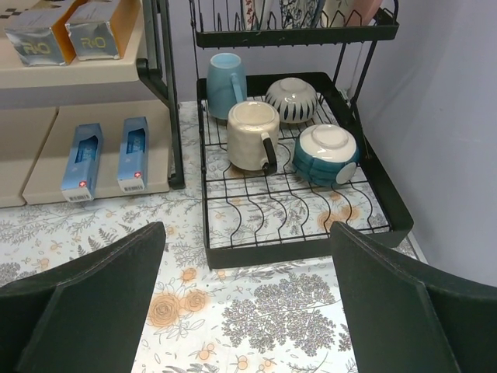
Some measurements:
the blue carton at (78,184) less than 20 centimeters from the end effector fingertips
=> no
